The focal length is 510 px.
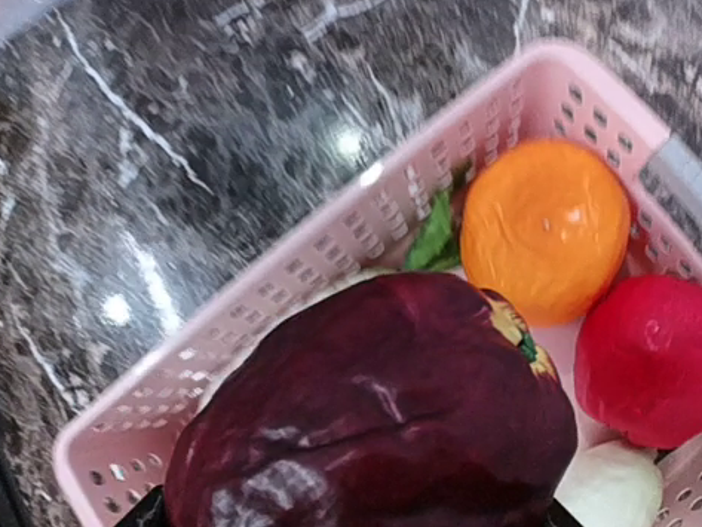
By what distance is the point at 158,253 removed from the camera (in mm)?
298

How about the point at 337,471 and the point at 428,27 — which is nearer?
the point at 337,471

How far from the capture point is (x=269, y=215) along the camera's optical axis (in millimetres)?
286

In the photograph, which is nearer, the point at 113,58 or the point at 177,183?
the point at 177,183

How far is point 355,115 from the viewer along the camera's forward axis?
0.287 meters

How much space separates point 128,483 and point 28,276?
18.8 centimetres

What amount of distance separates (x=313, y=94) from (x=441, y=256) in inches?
5.31

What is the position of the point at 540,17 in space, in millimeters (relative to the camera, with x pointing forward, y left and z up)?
(275, -118, 152)

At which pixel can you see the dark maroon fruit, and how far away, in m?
(368,441), 0.066 m

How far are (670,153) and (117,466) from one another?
0.281 metres

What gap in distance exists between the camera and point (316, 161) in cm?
28.7

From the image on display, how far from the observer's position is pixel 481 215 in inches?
8.06

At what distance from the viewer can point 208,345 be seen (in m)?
0.209

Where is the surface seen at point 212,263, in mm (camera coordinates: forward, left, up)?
(288, 80, 0)

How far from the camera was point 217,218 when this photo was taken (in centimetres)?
29.3

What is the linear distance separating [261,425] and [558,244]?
0.527ft

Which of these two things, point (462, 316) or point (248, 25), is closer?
point (462, 316)

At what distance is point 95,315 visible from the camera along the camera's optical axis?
0.300 meters
